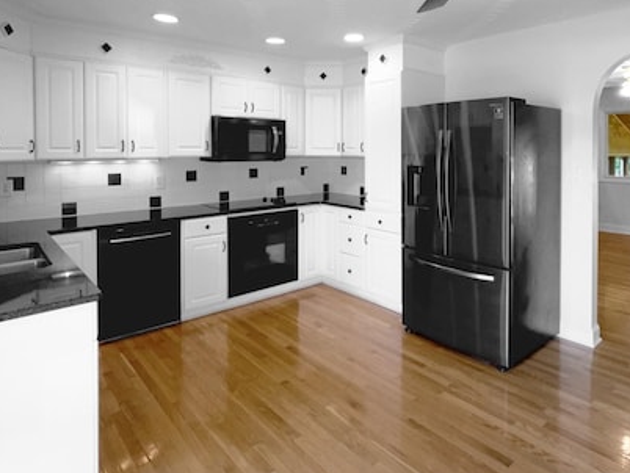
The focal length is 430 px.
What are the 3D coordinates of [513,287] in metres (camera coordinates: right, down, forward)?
(1.34, 0.33, 2.79)

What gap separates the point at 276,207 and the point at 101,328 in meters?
1.75

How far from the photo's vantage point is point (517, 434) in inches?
88.5

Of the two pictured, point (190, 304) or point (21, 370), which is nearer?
point (21, 370)

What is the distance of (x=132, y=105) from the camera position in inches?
145

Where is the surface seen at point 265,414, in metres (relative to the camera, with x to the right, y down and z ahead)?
(-0.26, 0.98, 2.56)

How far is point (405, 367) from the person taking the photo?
3.00m

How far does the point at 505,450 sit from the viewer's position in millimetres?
2140

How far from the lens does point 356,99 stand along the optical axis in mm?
4466

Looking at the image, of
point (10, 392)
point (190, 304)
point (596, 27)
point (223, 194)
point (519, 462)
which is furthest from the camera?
point (223, 194)

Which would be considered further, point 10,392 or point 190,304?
point 190,304

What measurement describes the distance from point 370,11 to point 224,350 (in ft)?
8.81

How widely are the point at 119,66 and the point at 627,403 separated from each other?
4359 millimetres

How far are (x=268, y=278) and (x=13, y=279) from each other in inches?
97.9

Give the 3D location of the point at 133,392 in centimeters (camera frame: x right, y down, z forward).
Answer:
(-108, 92, 285)

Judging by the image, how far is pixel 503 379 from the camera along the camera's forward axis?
2775 millimetres

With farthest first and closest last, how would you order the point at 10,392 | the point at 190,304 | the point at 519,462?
1. the point at 190,304
2. the point at 519,462
3. the point at 10,392

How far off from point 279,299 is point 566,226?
2.69m

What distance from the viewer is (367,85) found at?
384 cm

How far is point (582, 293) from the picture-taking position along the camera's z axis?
10.2 ft

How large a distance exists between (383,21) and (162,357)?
2.95 metres

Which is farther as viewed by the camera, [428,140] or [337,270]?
[337,270]

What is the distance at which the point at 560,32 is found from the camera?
2.94 metres
